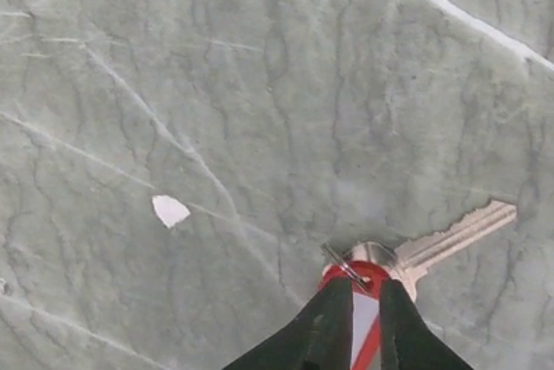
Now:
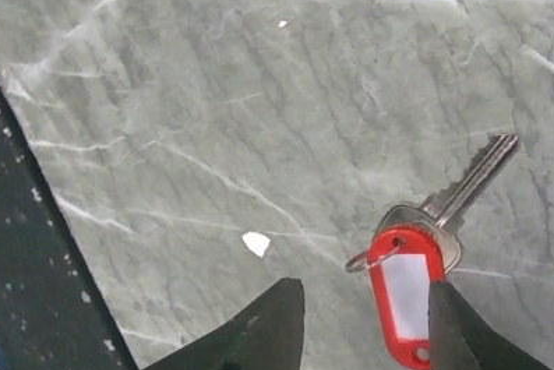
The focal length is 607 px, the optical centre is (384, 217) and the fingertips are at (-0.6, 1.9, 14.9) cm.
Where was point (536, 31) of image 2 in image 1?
out of view
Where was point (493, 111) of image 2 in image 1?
[505, 176]
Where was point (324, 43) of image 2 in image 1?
[365, 32]
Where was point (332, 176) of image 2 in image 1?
[303, 173]
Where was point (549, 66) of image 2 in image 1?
out of view
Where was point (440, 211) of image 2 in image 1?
[409, 256]
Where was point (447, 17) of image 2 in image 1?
[508, 69]
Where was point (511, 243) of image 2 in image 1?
[459, 301]
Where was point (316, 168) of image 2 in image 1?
[287, 157]
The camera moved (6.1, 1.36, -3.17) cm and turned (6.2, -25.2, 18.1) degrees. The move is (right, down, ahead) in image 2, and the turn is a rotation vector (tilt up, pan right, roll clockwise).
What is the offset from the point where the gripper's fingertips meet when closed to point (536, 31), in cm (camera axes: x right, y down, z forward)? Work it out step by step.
Match in image 1: out of view, so can't triangulate
Depth ≈ 14.9 cm
Right of the camera = (x - centre x) * depth / focal length = (536 - 384) * 14.9 / 607 = 3.7 cm
Down from the camera = (y - centre y) * depth / focal length = (31 - 217) * 14.9 / 607 = -4.6 cm
From the fingertips = (right, down, depth) - fingertips = (3.7, -4.6, 14.9) - (-0.6, 1.9, 14.9) = (4.3, -6.5, 0.0) cm
If I closed now, would that point be between the fingertips? no
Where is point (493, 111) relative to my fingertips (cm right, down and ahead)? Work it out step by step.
Match in image 1: (505, 176)
Lens distortion: small
Without the rotation = (505, 176) rotated by (-6.2, 25.2, -18.1) degrees = (812, 149)
Disparity in x = 812 - 493 = 319 px
Pixels from centre = 812 - 384 = 428 px
Depth = (focal length * move right - pixels from centre * move ahead) / disparity = (607 * 6.1 - 428 * (-3.17)) / 319 = (3702.7 - (-1356.76)) / 319 = 5059.46 / 319 = 15.9 cm
Right of the camera = (x - centre x) * depth / focal length = (493 - 384) * 15.9 / 607 = 2.9 cm
Down from the camera = (y - centre y) * depth / focal length = (111 - 217) * 15.9 / 607 = -2.8 cm
From the fingertips = (right, down, depth) - fingertips = (2.9, -2.8, 15.9) - (-0.6, 1.9, 14.9) = (3.5, -4.7, 1.0) cm
If I closed now, would that point be between the fingertips? no
